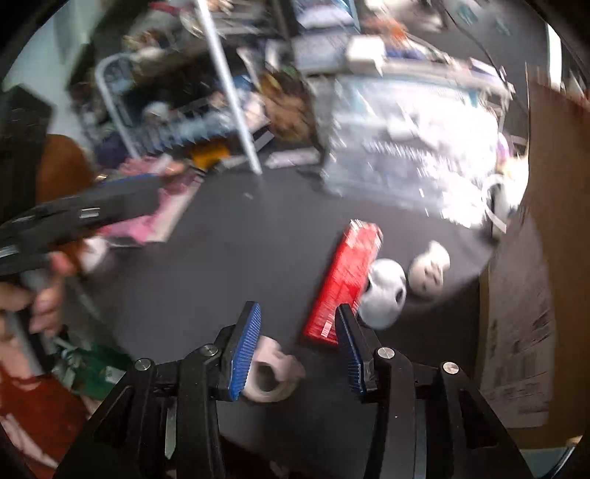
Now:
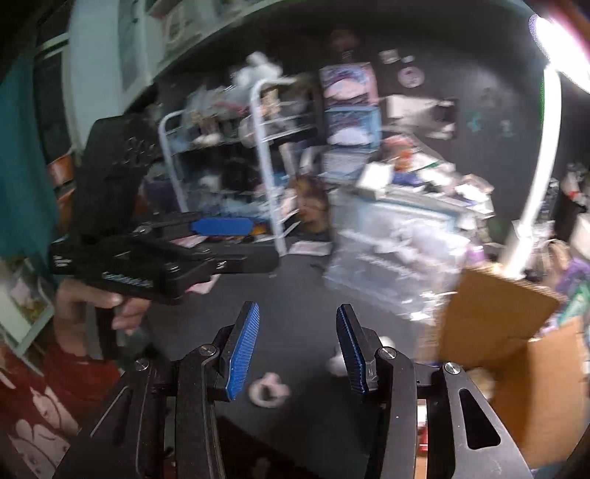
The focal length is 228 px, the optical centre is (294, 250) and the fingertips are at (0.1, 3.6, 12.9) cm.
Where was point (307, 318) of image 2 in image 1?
[308, 240]
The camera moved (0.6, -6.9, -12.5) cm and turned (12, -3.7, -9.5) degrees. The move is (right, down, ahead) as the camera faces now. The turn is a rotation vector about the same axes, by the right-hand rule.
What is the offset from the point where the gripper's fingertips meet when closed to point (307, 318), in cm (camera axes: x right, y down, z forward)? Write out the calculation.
In image 1: (308, 240)
Lens distortion: too large to triangulate
Estimated depth ≈ 35.7 cm
Right of the camera ≈ 2.2 cm
Down from the camera ≈ 11.1 cm
From the fingertips = (right, down, depth) - fingertips = (2.2, 11.1, 35.7) - (0.1, 3.6, 12.9) = (2.1, 7.5, 22.8) cm
Between the fingers? no
